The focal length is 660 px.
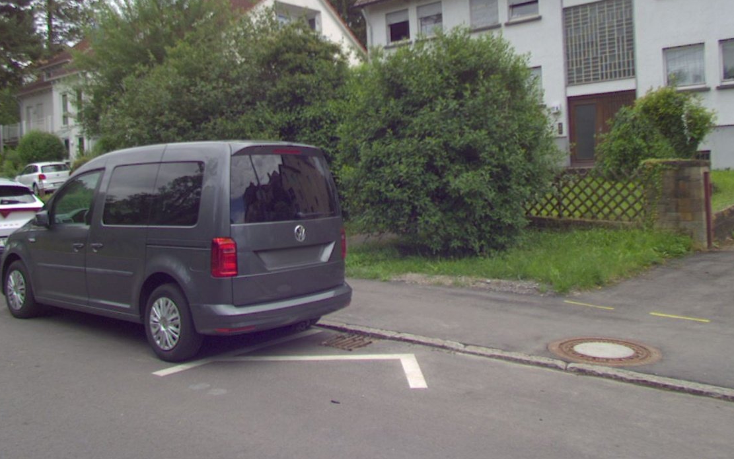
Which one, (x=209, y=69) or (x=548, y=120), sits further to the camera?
(x=209, y=69)

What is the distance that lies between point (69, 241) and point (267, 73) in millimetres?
7865

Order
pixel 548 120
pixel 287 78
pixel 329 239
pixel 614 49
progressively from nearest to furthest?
pixel 329 239, pixel 548 120, pixel 287 78, pixel 614 49

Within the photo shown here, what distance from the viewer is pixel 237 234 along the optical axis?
4960mm

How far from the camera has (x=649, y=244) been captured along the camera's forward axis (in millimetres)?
9161

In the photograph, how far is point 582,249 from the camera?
8848 millimetres

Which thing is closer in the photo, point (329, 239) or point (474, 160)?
point (329, 239)

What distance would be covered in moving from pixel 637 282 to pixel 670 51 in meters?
14.1

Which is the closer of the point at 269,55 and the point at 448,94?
the point at 448,94

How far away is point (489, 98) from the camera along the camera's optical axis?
952 centimetres

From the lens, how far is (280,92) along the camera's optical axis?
513 inches

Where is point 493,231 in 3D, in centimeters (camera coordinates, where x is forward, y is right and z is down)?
(949, 177, 1)

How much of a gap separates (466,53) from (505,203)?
7.78 ft

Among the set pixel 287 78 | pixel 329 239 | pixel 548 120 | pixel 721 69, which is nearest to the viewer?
pixel 329 239

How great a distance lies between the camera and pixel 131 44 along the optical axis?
27.8 metres

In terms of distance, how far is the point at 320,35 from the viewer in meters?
13.3

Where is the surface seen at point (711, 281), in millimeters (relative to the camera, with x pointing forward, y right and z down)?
(7627, 3765, 527)

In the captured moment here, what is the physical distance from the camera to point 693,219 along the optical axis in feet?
33.8

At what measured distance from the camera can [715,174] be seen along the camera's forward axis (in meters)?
10.2

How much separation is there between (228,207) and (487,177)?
5.25 meters

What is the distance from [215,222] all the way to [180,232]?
1.29 ft

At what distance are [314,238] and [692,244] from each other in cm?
657

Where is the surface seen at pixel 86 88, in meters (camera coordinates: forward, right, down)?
(30.23, -13.42, -6.50)
